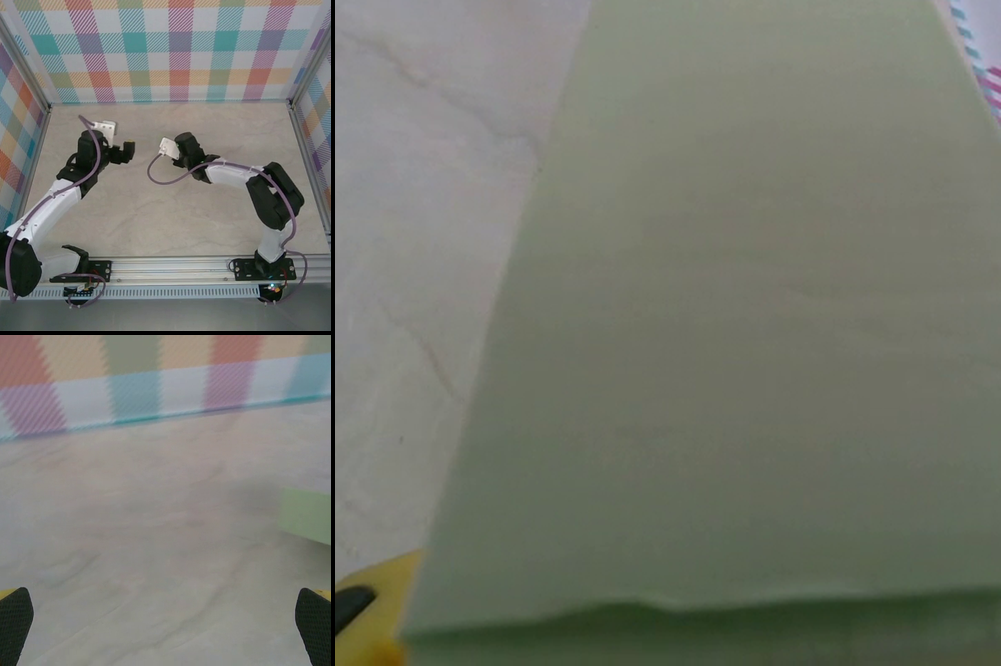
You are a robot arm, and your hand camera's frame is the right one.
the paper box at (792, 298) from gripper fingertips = 4.4 centimetres
